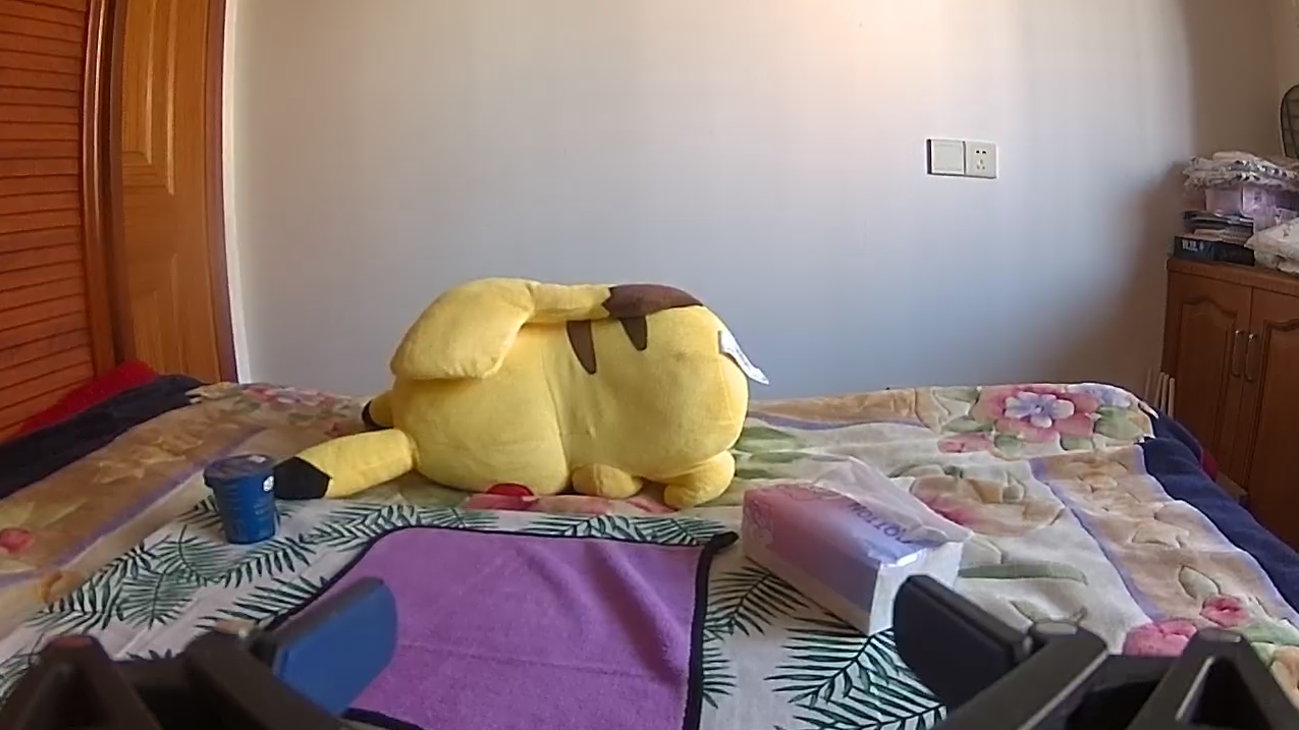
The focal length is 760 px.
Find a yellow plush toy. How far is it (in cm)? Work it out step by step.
Position in the image: (545, 388)
Edge pixels: (518, 484), (523, 281)
Size in pixels = √((523 - 518)² + (484 - 281)²) = 203 px
Physical size ≈ 21.4 cm
Distance from the camera = focal length · physical size / size in pixels = 760 · 21.4 / 203 = 80.1 cm
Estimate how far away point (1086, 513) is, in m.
0.667
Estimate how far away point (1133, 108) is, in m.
1.479
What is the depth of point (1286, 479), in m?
1.076
